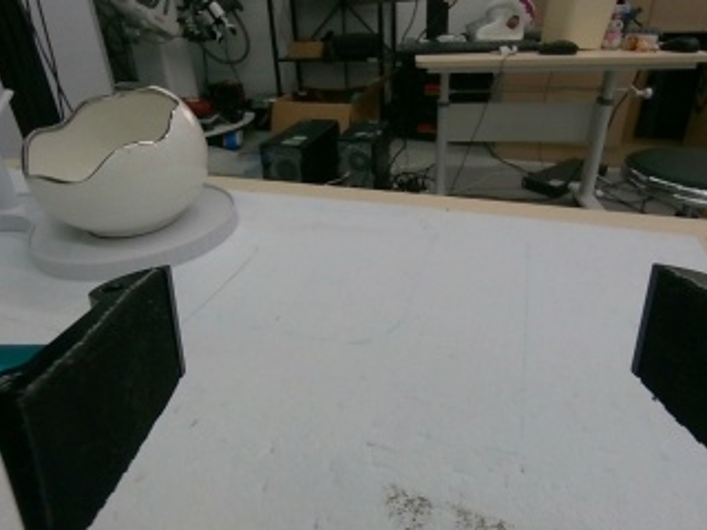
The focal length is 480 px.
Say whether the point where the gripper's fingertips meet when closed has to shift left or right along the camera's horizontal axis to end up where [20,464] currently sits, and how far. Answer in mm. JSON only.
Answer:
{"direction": "left", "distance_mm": 47}

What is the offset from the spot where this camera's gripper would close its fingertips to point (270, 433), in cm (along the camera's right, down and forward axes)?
(-4.7, 7.1, 10.9)

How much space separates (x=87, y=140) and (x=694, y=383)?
455 mm

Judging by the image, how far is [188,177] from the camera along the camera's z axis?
1.182 feet

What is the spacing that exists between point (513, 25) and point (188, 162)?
163.5cm

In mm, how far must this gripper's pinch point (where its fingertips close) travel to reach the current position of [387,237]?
278

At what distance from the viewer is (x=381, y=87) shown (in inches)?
112.91

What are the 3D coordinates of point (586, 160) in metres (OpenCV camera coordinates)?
(0.905, -0.408, 1.854)

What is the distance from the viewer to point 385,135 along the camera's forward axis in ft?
6.407

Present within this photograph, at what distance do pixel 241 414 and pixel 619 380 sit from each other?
0.189 metres

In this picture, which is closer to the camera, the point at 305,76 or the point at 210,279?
the point at 210,279

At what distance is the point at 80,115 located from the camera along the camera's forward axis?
0.409m

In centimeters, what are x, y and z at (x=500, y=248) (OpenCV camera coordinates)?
(11.2, -1.3, 36.6)

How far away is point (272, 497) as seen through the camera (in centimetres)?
19.3

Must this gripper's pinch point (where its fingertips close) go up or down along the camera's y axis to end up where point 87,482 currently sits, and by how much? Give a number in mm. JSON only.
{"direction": "down", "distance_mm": 23}

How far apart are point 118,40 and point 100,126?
2841mm

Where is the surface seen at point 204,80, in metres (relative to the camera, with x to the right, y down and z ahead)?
(-1.018, -1.261, 3.273)

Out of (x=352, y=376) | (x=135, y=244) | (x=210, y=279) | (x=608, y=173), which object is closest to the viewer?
(x=352, y=376)

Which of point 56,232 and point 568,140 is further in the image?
point 568,140

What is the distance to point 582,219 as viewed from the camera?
1.455 feet

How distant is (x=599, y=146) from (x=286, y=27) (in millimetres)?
2180

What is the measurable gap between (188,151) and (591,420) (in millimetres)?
309

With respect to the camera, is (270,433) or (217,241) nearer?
(270,433)

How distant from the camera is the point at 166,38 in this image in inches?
106.42

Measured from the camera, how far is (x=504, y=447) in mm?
209

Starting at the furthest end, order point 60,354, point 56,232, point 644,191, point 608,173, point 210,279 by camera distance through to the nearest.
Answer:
point 608,173, point 644,191, point 56,232, point 210,279, point 60,354

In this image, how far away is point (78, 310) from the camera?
31.6 cm
